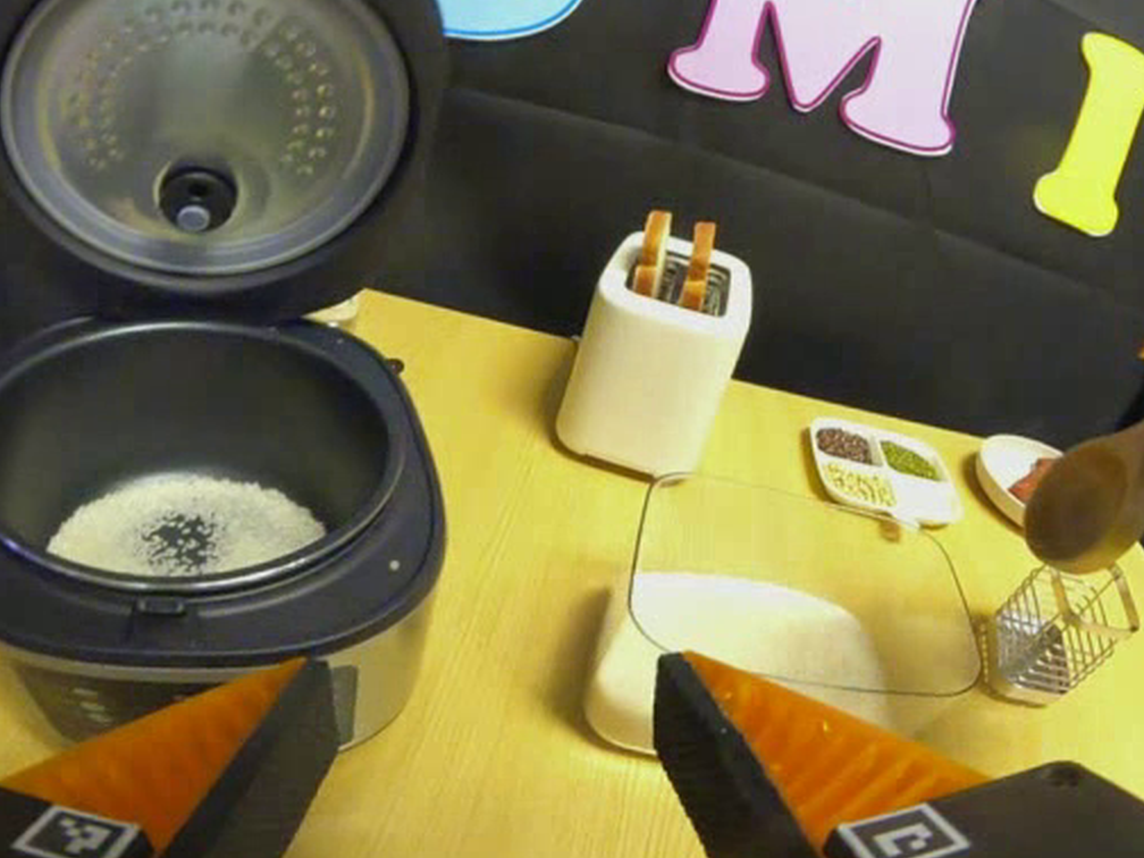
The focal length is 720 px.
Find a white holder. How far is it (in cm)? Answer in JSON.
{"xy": [652, 366], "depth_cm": 54.0}
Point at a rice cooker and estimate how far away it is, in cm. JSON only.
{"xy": [180, 520], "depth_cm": 36.9}
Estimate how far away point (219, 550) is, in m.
0.36
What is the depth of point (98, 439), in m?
0.36
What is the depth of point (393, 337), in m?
0.74
